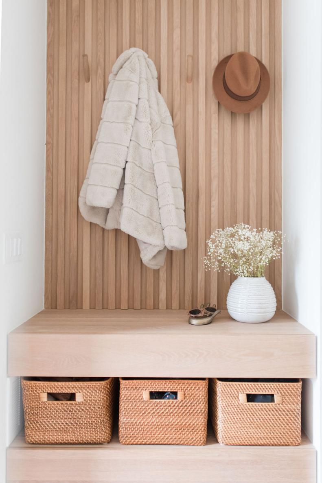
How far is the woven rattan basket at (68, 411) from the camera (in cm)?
154.6
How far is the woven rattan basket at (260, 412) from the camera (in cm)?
152.9
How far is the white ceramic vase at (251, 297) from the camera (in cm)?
169.0
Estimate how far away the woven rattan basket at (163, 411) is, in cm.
154.6
